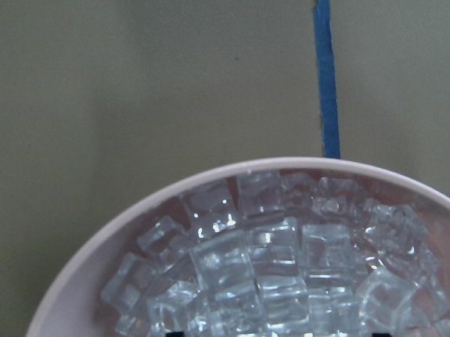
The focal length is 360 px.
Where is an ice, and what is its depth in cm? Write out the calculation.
Pixel: (209, 206)
Edge pixels: (189, 217), (233, 201)
Apparent size = sqrt((233 - 189)^2 + (217 - 201)^2) = 47 px
Physical size ≈ 2.1 cm
Distance from the camera = focal length * physical size / apparent size = 360 * 2.1 / 47 = 16.1 cm
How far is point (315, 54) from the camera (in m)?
0.21
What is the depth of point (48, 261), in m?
0.22
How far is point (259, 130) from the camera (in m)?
0.22
